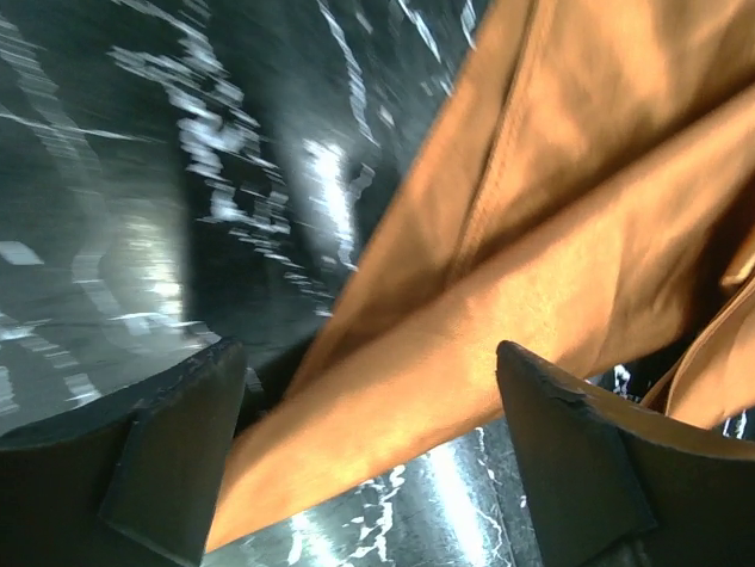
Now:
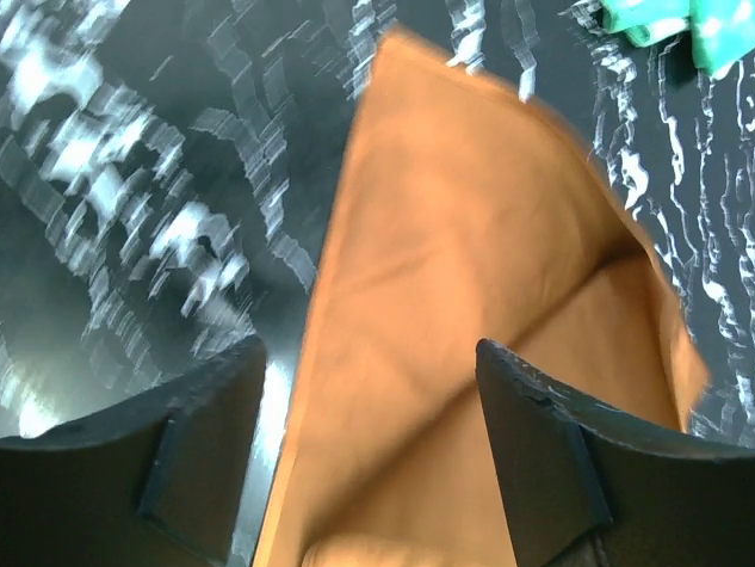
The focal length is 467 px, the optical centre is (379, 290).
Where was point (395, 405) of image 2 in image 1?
[460, 184]
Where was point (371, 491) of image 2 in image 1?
[424, 310]
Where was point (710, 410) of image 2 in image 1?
out of view
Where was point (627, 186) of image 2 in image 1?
out of view
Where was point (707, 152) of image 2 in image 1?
out of view
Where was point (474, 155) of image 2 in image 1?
out of view
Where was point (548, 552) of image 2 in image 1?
on the gripper
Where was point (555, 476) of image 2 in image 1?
on the gripper
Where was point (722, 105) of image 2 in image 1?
out of view
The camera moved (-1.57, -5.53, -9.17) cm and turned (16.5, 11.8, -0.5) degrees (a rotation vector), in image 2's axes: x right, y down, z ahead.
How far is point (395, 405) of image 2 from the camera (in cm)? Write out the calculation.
In image 1: (460, 184)
Lens distortion: small
With the camera's turn undone = (460, 184) rotated by (-16.5, -11.8, 0.5) degrees = (362, 322)
Parallax in y = 322 - 405 = -83 px
Pixels from centre = 322 - 290 = 32 px
Depth = (focal length * move down - pixels from centre * move ahead) / parallax = (467 * (-5.53) - 32 * (-9.17)) / (-83) = (-2582.51 - (-293.44)) / (-83) = -2289.07 / (-83) = 27.6 cm
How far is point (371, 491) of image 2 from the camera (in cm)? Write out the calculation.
In image 1: (424, 310)
Lens distortion: small
With the camera's turn undone = (424, 310) rotated by (-16.5, -11.8, 0.5) degrees = (326, 451)
Parallax in x = 326 - 371 = -45 px
Pixels from centre = 326 - 379 = -53 px
Depth = (focal length * move right - pixels from centre * move ahead) / parallax = (467 * (-1.57) - (-53) * (-9.17)) / (-45) = (-733.19 - 486.01) / (-45) = -1219.2 / (-45) = 27.1 cm
